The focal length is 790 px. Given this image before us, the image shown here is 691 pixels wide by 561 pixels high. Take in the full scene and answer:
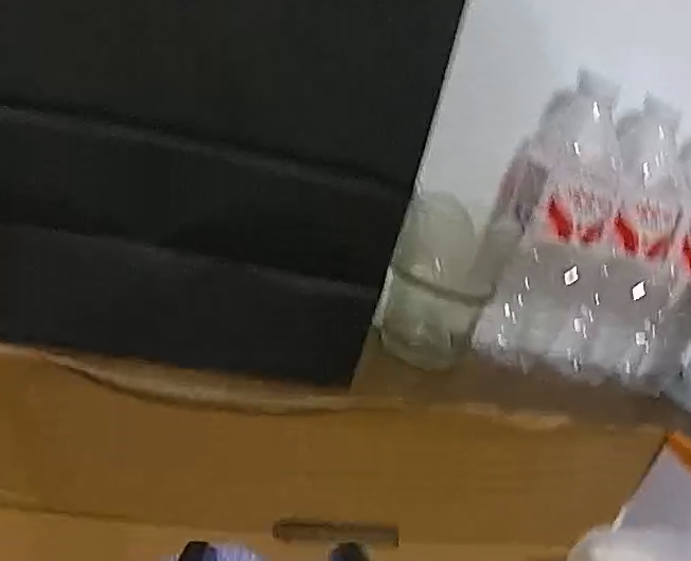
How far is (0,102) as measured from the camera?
38.4 cm

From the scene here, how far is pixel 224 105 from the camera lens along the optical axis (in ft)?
1.357

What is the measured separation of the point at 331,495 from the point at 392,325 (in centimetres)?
24.2

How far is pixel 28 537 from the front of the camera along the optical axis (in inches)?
10.98

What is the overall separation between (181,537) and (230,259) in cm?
17.7

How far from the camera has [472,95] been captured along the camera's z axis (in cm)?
56.2

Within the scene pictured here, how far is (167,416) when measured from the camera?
29.5 cm

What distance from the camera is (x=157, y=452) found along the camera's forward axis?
0.985 feet

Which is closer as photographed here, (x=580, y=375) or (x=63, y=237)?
(x=63, y=237)

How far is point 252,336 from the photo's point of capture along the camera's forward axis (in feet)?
1.506

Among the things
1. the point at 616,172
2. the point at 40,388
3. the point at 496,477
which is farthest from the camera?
the point at 616,172

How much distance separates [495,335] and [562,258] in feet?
0.263

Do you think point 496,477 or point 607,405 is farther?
point 607,405

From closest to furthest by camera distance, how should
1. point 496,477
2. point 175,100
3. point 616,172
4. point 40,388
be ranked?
1. point 40,388
2. point 496,477
3. point 175,100
4. point 616,172

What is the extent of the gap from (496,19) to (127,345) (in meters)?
0.340

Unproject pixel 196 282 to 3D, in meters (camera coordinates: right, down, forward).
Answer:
(-0.084, 0.001, 0.441)

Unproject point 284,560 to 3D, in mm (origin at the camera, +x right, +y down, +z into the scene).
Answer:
(-24, 116, 314)

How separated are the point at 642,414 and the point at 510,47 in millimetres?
298

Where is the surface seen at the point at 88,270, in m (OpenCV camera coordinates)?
(-0.142, -0.007, 0.424)

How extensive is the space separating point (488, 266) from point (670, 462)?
226mm

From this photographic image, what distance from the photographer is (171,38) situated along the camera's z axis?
0.396 meters

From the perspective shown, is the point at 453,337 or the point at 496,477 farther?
the point at 453,337

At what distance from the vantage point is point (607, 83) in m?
0.537
